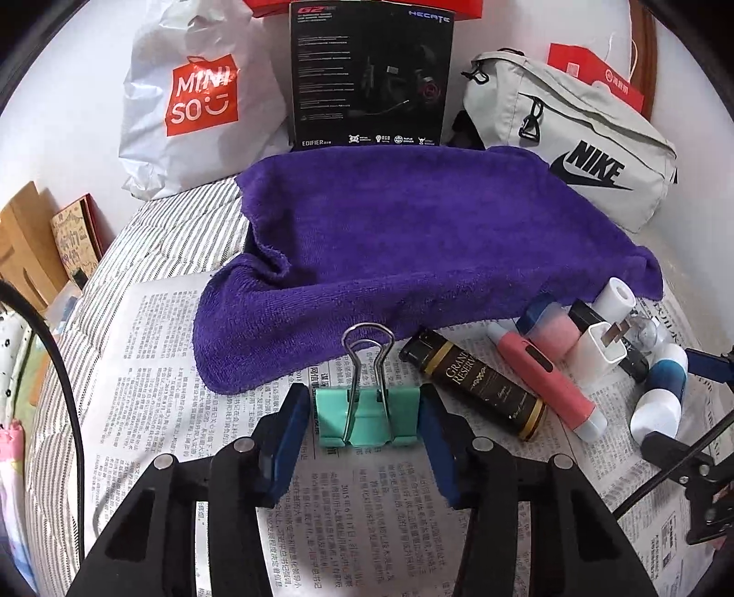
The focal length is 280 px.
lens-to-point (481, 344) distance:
146 mm
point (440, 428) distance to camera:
83 mm
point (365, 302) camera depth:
123 mm
